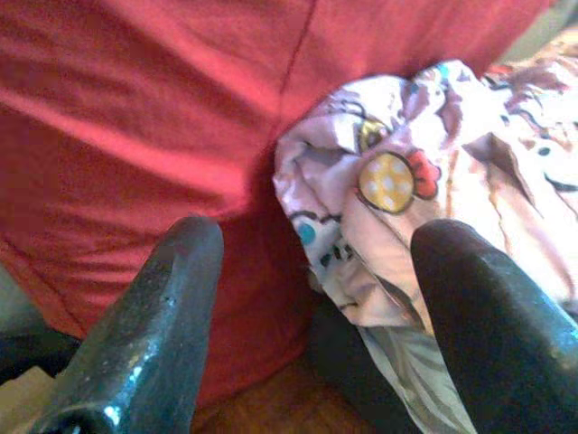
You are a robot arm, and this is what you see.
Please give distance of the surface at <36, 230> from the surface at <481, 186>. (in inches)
16.1 inches

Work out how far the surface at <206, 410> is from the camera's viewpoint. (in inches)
26.1 inches

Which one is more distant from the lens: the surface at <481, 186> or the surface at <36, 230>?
the surface at <481, 186>

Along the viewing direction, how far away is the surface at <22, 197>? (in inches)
10.4 inches

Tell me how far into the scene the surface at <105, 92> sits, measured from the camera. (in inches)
8.9 inches

